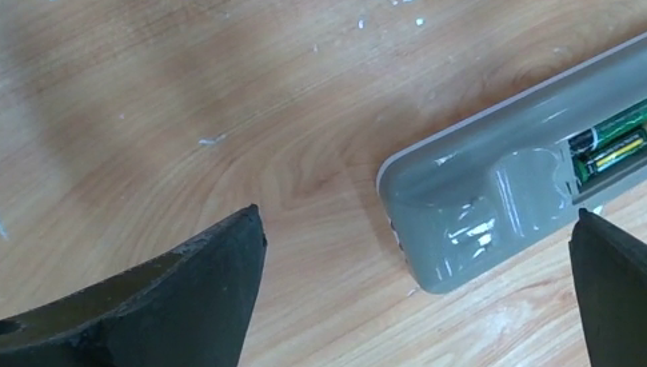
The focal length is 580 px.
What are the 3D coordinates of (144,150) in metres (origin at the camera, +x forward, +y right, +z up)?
(0.161, -0.046, 0.009)

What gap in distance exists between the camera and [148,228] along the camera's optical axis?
6.68 inches

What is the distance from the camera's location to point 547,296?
220 mm

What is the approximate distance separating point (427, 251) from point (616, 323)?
2.77 inches

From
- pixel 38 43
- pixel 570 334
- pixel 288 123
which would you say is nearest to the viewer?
pixel 38 43

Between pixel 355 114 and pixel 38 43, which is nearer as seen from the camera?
pixel 38 43

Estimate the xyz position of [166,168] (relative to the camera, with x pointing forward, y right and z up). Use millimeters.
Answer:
(165, -41, 4)

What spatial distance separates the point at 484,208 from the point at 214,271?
0.287 feet

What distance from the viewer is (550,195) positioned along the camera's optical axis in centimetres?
17.5

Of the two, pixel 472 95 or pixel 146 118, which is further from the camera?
pixel 472 95

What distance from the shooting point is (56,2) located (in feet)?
0.474

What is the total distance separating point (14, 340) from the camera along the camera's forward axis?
7.6 cm

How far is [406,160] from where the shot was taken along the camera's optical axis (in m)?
0.170

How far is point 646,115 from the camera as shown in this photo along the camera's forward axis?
177 millimetres

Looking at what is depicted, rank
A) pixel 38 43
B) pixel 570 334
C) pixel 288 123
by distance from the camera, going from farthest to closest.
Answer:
pixel 570 334
pixel 288 123
pixel 38 43

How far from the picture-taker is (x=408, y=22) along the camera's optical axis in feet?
0.545

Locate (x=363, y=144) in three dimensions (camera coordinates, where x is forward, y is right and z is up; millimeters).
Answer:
(176, 13, 12)

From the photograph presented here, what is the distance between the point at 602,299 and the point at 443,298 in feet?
0.302

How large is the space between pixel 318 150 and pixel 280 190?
16 mm

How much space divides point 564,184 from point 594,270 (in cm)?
5.8

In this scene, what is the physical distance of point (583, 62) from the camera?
186 millimetres

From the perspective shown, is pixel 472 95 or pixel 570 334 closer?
pixel 472 95
